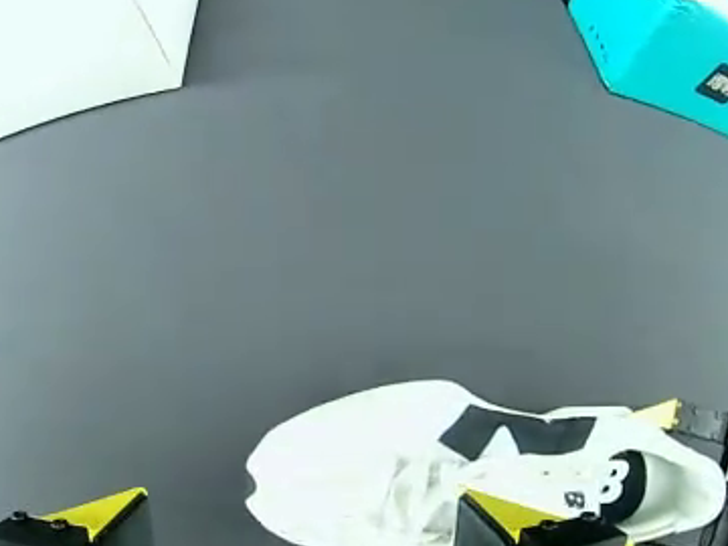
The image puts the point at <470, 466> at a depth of 8 in.
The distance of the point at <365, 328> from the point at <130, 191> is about 9 in.
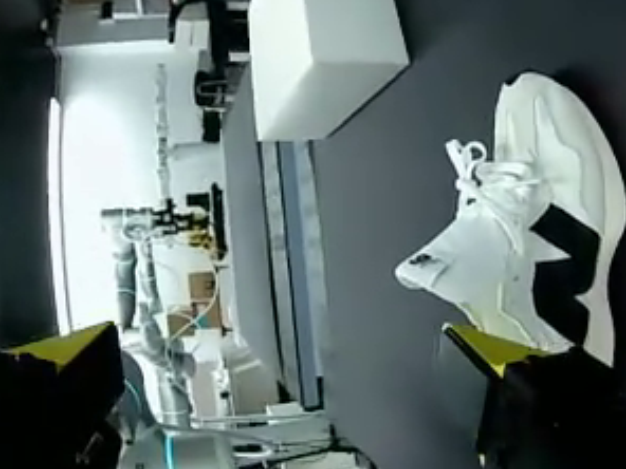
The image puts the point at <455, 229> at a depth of 12 in.
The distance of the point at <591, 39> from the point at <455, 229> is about 8 in.
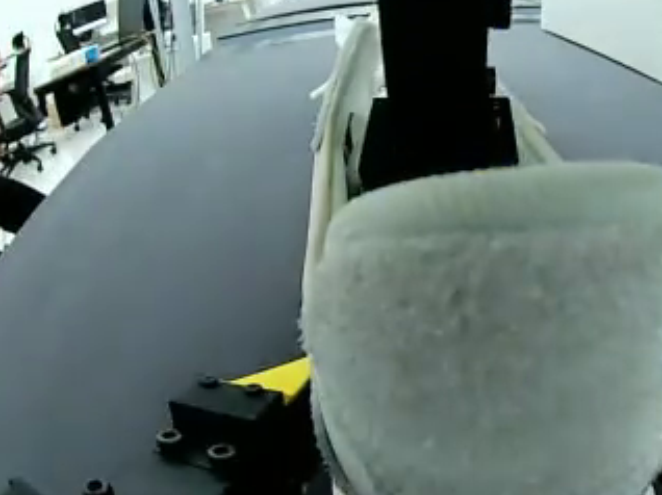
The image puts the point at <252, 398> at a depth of 3 in.
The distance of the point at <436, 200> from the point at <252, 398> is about 2 in.
